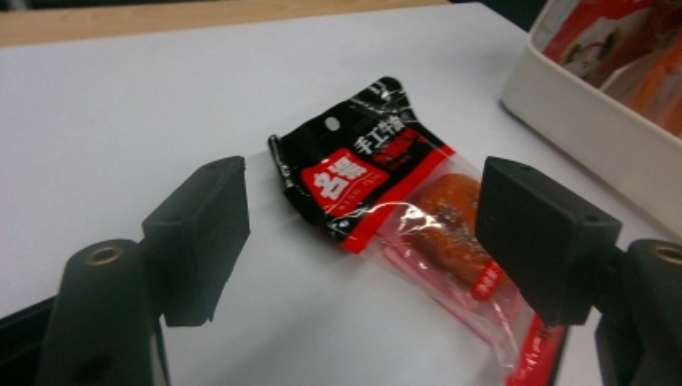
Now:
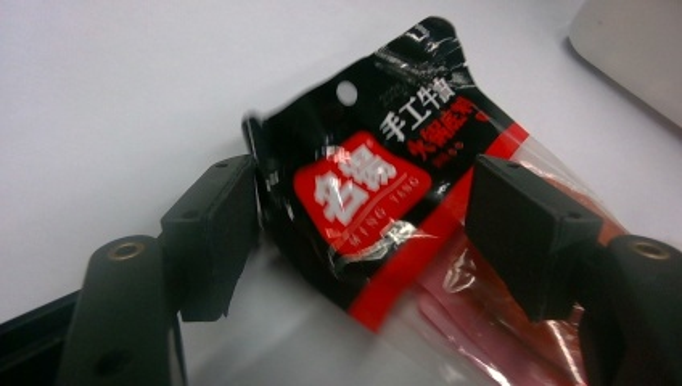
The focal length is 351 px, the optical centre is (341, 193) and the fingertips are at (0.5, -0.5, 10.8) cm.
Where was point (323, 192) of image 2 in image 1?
[320, 182]
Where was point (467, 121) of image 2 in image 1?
[412, 142]
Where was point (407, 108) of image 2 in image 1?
[372, 134]
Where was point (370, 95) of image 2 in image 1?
[347, 125]
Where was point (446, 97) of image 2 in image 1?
[398, 128]
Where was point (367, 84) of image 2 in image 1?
[345, 118]
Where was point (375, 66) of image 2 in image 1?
[350, 107]
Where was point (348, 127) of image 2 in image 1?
[333, 145]
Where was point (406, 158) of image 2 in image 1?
[372, 164]
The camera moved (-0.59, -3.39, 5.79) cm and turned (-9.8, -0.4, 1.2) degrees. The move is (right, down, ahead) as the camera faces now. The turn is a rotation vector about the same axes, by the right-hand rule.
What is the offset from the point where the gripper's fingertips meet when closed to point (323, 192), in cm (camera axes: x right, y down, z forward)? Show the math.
Same point in image 1: (320, 182)
Lens distortion: small
Corrected for the turn = (320, 182) rotated by (9.8, 0.4, -1.2) degrees = (321, 121)
Disparity in y = 121 - 192 = -71 px
Pixels from centre = 121 - 193 = -72 px
Depth = (focal length * move down - pixels from centre * move ahead) / disparity = (351 * (-3.39) - (-72) * 5.79) / (-71) = (-1189.89 - (-416.88)) / (-71) = -773.01 / (-71) = 10.9 cm
Right of the camera = (x - centre x) * depth / focal length = (323 - 341) * 10.9 / 351 = -0.6 cm
Down from the camera = (y - centre y) * depth / focal length = (192 - 193) * 10.9 / 351 = 0.0 cm
From the fingertips = (right, down, depth) - fingertips = (-0.6, 0.0, 10.9) - (0.5, -0.5, 10.8) = (-1.1, 0.5, 0.1) cm
Between the fingers? yes
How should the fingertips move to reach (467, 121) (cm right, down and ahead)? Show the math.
Same point in image 1: (412, 142)
Lens distortion: small
Corrected for the turn = (412, 142) rotated by (9.8, 0.4, -1.2) degrees = (416, 77)
Disparity in x = 416 - 467 = -51 px
Pixels from centre = 416 - 341 = 75 px
Depth = (focal length * move right - pixels from centre * move ahead) / disparity = (351 * (-0.59) - 75 * 5.79) / (-51) = (-207.09 - 434.25) / (-51) = -641.34 / (-51) = 12.6 cm
Right of the camera = (x - centre x) * depth / focal length = (467 - 341) * 12.6 / 351 = 4.5 cm
Down from the camera = (y - centre y) * depth / focal length = (121 - 193) * 12.6 / 351 = -2.6 cm
From the fingertips = (right, down, depth) - fingertips = (4.5, -2.6, 12.6) - (0.5, -0.5, 10.8) = (4.0, -2.1, 1.8) cm
Between the fingers? no
